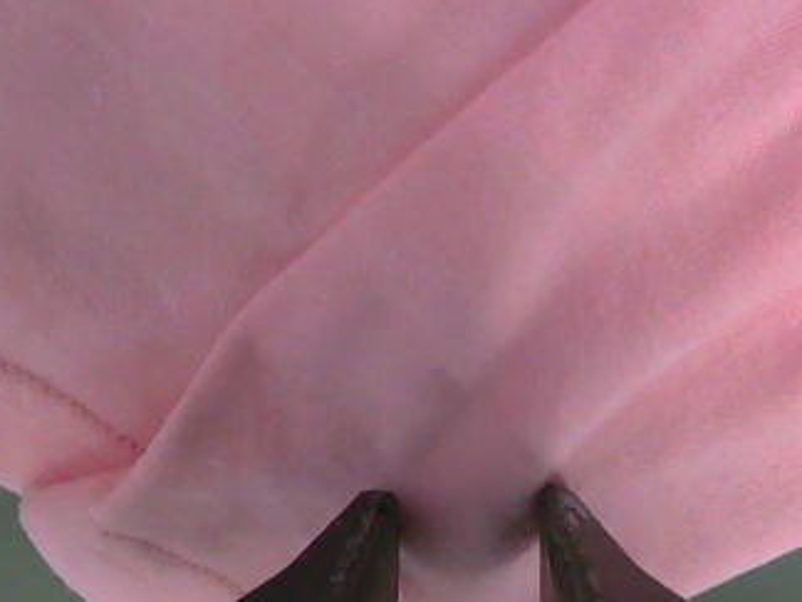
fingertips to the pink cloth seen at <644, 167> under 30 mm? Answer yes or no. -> no
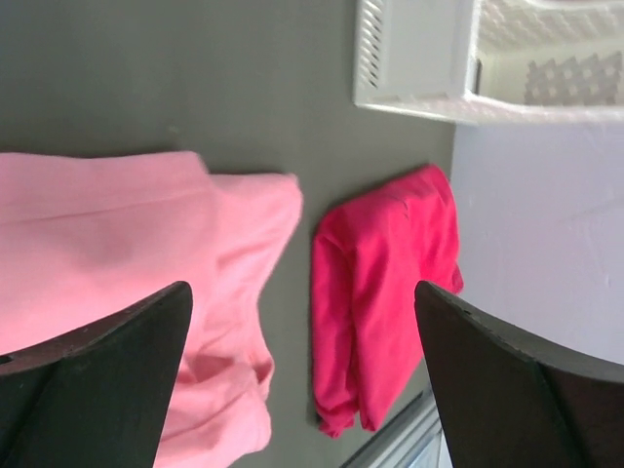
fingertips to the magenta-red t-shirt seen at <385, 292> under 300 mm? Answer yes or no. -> yes
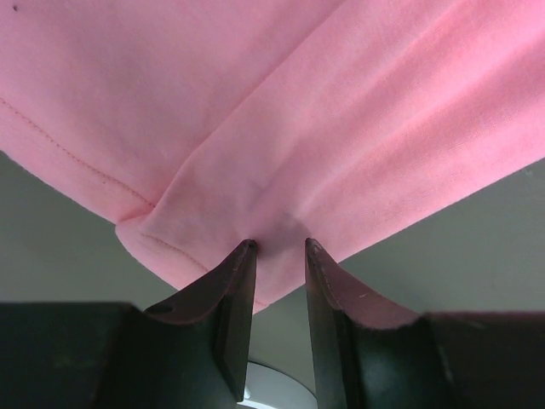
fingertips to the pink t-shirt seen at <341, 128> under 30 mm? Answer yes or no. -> no
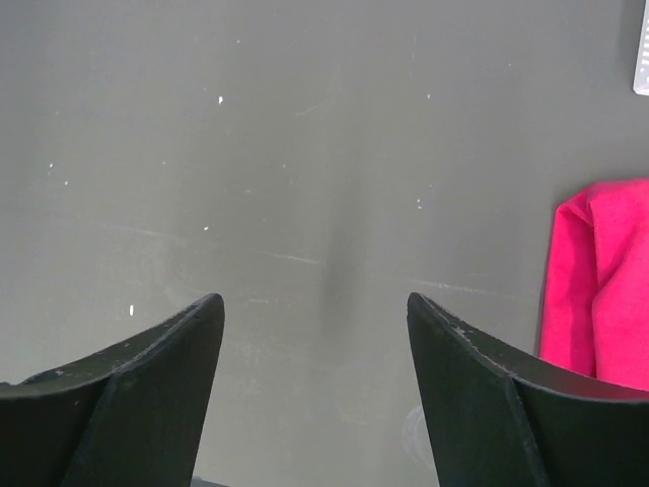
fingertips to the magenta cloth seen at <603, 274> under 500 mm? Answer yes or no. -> yes
